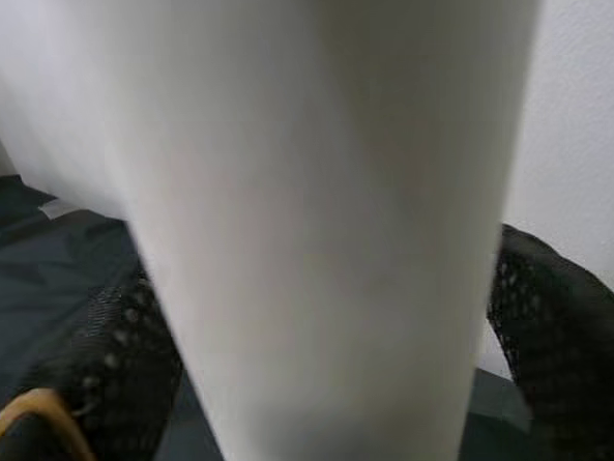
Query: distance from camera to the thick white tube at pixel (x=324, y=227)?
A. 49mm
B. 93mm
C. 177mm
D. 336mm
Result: A.
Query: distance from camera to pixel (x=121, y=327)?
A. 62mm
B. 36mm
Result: A.
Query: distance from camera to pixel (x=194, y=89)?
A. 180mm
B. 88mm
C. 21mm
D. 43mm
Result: D.
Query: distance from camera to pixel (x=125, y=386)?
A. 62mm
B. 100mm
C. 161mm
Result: A.
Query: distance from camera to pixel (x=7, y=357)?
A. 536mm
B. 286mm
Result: B.
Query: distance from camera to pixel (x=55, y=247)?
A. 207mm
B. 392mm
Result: B.
